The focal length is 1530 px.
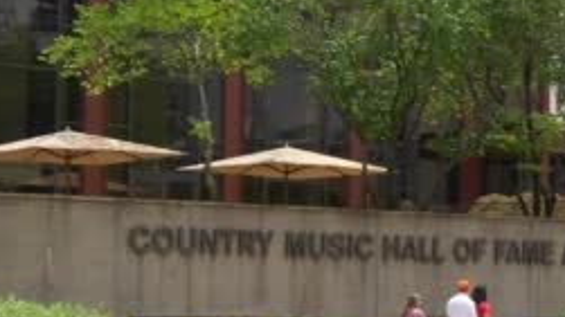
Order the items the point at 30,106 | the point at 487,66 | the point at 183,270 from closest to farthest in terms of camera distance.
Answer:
1. the point at 183,270
2. the point at 487,66
3. the point at 30,106

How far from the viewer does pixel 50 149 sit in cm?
2739

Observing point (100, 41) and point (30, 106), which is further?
point (30, 106)

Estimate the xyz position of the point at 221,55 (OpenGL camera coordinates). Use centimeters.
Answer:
(-120, 205, -3056)

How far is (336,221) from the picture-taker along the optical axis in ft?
91.8

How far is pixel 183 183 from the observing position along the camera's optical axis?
1564 inches

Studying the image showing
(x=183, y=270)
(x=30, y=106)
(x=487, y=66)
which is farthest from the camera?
(x=30, y=106)

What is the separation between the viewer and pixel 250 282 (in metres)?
26.9

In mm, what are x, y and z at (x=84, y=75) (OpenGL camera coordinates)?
(-4292, 1801, -33668)

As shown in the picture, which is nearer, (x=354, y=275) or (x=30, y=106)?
(x=354, y=275)

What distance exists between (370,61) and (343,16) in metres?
1.07

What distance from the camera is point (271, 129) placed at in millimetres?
40784

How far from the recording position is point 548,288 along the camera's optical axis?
3081cm

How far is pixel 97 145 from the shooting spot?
2753 cm

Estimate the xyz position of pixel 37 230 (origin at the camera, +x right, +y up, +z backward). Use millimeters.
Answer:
(-3933, -1160, -24829)

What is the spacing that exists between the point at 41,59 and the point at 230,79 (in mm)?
5428

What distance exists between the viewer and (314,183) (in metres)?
41.5

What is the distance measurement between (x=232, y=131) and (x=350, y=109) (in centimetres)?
1025

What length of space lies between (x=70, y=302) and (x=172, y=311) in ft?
6.26

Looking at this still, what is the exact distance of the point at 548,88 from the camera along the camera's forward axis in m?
35.4

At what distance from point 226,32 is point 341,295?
592 centimetres

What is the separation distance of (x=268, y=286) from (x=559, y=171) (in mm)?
19336
